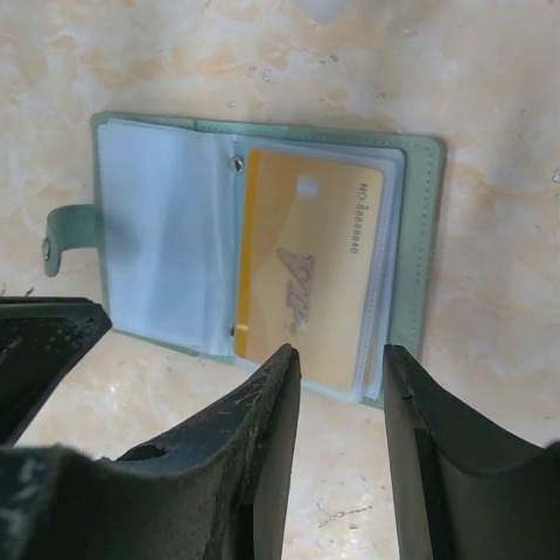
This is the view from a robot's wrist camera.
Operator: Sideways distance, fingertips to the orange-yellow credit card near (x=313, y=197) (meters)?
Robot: 0.012 m to the left
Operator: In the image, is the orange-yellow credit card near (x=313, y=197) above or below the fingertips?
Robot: above
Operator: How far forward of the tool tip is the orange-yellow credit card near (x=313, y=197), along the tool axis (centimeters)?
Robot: around 6.7 cm
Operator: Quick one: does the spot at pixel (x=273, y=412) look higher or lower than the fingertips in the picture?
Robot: lower
